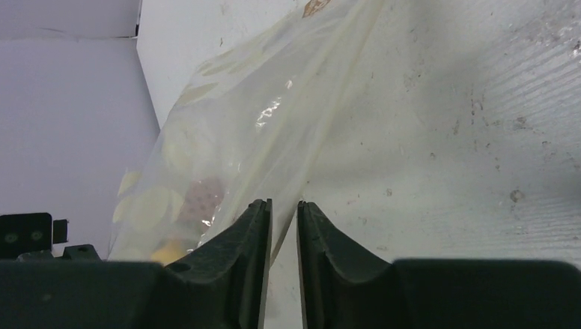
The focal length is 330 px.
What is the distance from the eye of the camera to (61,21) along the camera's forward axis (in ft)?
2.33

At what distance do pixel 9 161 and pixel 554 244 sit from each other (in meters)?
0.85

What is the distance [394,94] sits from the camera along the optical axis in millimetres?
198

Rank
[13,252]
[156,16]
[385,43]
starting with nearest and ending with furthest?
[385,43], [13,252], [156,16]

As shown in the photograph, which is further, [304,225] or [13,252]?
[13,252]

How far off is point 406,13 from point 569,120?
0.315 feet

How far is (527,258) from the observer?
0.15 meters

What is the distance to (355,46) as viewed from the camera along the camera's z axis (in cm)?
21.4

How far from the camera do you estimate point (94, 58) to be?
781mm

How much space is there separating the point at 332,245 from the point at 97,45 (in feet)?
2.99

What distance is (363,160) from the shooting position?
0.762ft

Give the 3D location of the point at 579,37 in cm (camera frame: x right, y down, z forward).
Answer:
(11.0, -4.8, 12.2)

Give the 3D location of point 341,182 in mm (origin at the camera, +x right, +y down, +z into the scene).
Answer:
(40, 14, 259)

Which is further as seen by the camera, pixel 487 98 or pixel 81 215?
pixel 81 215

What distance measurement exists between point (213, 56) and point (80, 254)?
0.27 m

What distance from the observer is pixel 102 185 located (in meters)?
0.72

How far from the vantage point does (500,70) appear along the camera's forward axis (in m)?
0.15

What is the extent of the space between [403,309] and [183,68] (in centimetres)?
57.2

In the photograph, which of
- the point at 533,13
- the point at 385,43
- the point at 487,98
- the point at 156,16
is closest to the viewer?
the point at 533,13

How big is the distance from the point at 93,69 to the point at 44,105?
137 mm

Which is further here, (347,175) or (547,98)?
(347,175)

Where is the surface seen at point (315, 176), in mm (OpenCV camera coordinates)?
(22, 10, 287)

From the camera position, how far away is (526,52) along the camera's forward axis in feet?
0.45
